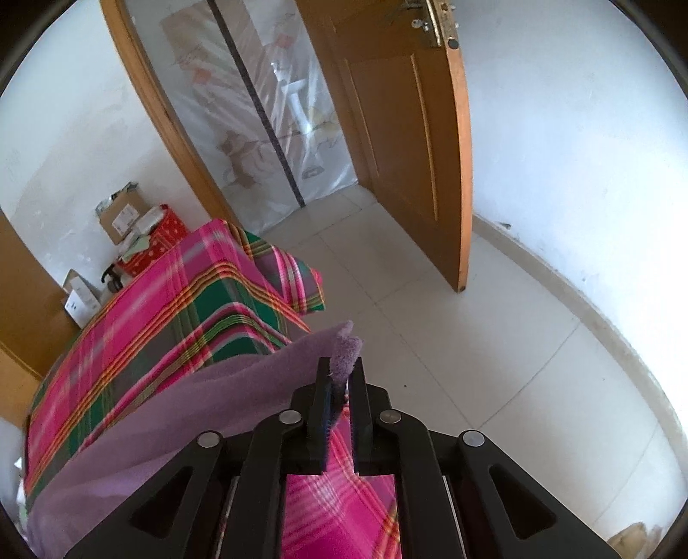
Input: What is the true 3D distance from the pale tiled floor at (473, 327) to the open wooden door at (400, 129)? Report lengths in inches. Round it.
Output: The direct distance between the pale tiled floor at (473, 327) and the open wooden door at (400, 129) works out to 29 in.
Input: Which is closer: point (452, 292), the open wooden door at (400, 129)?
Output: When point (452, 292) and the open wooden door at (400, 129) are compared by distance to the camera, the closer is the open wooden door at (400, 129).
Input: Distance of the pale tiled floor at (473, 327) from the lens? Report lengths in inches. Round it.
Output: The pale tiled floor at (473, 327) lies at roughly 33 in from the camera.
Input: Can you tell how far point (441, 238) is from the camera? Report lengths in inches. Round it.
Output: Seen from the camera, point (441, 238) lies at a depth of 35 in.
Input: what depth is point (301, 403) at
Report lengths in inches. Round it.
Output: The camera is separated from point (301, 403) by 4 in.
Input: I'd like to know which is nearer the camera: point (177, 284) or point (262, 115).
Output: Between point (177, 284) and point (262, 115), the one more in the foreground is point (177, 284).
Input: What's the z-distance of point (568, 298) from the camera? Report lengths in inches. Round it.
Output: Point (568, 298) appears at a camera distance of 28 in.
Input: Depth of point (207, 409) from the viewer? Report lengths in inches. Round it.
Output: In camera coordinates, point (207, 409) has a depth of 5 in.
